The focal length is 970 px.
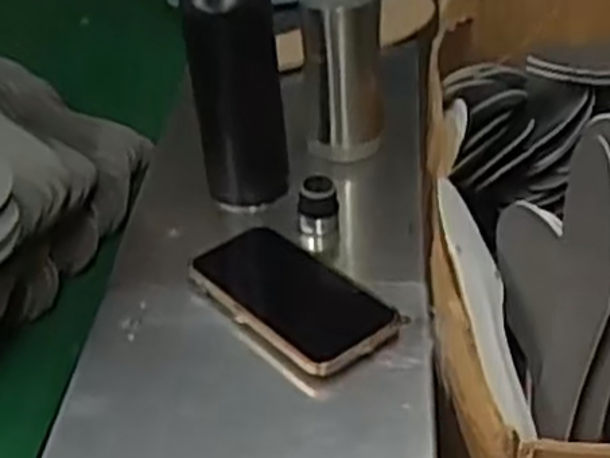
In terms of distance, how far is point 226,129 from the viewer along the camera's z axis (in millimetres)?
776

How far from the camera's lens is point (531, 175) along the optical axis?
2.766 feet

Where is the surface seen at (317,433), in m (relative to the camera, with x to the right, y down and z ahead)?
(0.008, 0.129, 0.614)

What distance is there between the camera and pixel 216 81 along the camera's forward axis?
29.52 inches

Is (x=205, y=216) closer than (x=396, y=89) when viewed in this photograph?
Yes

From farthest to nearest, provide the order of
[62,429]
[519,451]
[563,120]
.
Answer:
[563,120] > [62,429] > [519,451]

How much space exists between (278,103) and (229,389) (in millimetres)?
266

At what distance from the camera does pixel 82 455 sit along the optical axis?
609mm

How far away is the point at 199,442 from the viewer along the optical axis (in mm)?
624

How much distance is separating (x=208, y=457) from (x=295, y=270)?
7.80 inches

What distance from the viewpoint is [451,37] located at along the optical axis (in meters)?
0.95

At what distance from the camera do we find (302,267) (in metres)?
0.77

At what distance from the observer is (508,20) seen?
1.03 metres

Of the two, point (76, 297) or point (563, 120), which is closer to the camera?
point (76, 297)

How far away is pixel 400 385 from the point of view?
25.13 inches

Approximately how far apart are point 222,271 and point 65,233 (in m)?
0.13

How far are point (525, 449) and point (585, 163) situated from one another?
20.8 centimetres

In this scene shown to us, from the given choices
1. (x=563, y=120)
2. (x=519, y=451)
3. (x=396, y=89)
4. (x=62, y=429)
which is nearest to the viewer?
(x=519, y=451)

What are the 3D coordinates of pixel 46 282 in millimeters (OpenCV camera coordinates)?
(-201, 41, 759)

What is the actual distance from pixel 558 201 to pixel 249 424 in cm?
35.6

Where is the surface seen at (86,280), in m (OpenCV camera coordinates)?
(-0.178, 0.042, 0.794)

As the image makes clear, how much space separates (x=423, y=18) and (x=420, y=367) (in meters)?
0.48

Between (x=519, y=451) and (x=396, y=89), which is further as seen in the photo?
(x=396, y=89)
